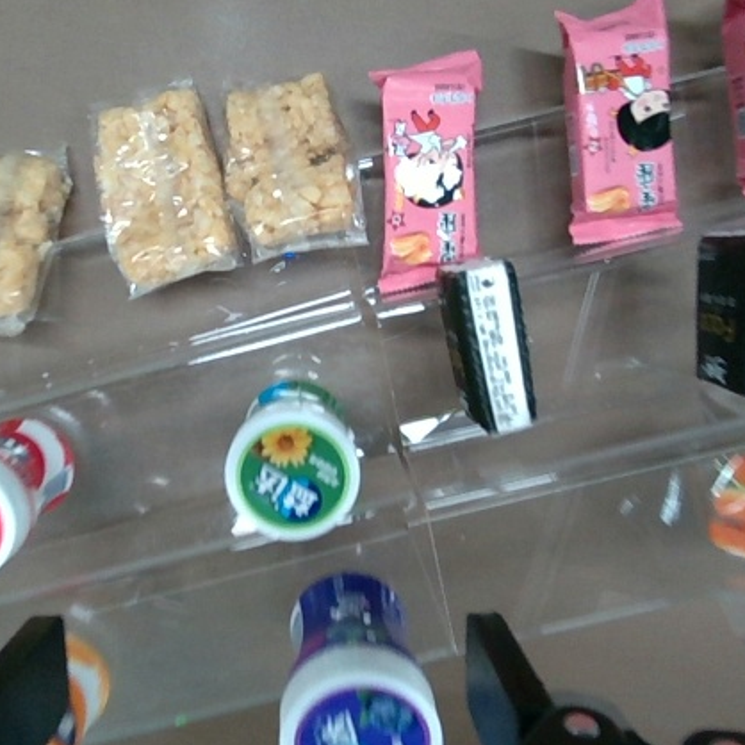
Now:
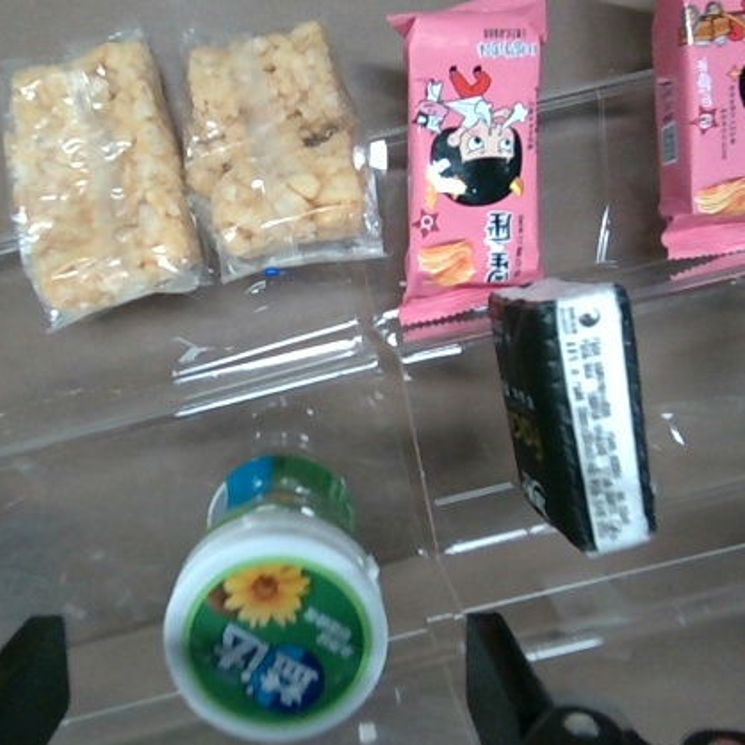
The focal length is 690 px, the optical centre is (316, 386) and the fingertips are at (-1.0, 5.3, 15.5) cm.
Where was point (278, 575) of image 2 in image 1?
[293, 434]
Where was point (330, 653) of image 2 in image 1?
[325, 483]
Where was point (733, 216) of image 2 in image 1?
[618, 213]
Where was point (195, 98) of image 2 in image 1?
[232, 131]
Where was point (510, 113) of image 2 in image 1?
[454, 142]
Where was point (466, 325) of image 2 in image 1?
[425, 292]
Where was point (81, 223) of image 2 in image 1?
[151, 222]
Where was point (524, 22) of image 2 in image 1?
[464, 78]
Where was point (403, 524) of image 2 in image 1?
[380, 430]
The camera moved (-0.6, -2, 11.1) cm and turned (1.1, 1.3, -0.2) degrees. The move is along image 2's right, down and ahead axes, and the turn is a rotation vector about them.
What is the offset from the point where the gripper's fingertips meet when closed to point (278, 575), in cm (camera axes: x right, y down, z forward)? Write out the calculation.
Same point in image 1: (293, 434)
Lens distortion: small
With the camera's turn undone = (293, 434) rotated by (-1.1, -1.3, 0.2) degrees = (277, 447)
Disparity in y = 447 − 575 = -128 px
Pixels from centre = 447 − 386 = 61 px
Depth = (focal length × move down − pixels from centre × move ahead) ÷ disparity = (690 × (-2) − 61 × 11.1) ÷ (-128) = (-1380 − 677.1) ÷ (-128) = -2057.1 ÷ (-128) = 16.1 cm
Right of the camera = (x − centre x) × depth ÷ focal length = (278 − 316) × 16.1 ÷ 690 = -0.9 cm
Down from the camera = (y − centre y) × depth ÷ focal length = (575 − 386) × 16.1 ÷ 690 = 4.4 cm
From the fingertips = (right, down, depth) − fingertips = (-0.9, 4.4, 16.1) − (-1.0, 5.3, 15.5) = (0.1, -0.9, 0.6) cm
Between the fingers? maybe
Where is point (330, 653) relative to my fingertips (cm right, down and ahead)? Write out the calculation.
Same point in image 1: (325, 483)
Lens distortion: small
With the camera's turn undone = (325, 483) rotated by (-1.1, -1.3, 0.2) degrees = (309, 497)
Disparity in y = 497 − 653 = -156 px
Pixels from centre = 497 − 386 = 111 px
Depth = (focal length × move down − pixels from centre × move ahead) ÷ disparity = (690 × (-2) − 111 × 11.1) ÷ (-156) = (-1380 − 1232.1) ÷ (-156) = -2612.1 ÷ (-156) = 16.7 cm
Right of the camera = (x − centre x) × depth ÷ focal length = (330 − 316) × 16.7 ÷ 690 = 0.3 cm
Down from the camera = (y − centre y) × depth ÷ focal length = (653 − 386) × 16.7 ÷ 690 = 6.5 cm
From the fingertips = (right, down, depth) − fingertips = (0.3, 6.5, 16.7) − (-1.0, 5.3, 15.5) = (1.3, 1.2, 1.2) cm
Between the fingers? maybe
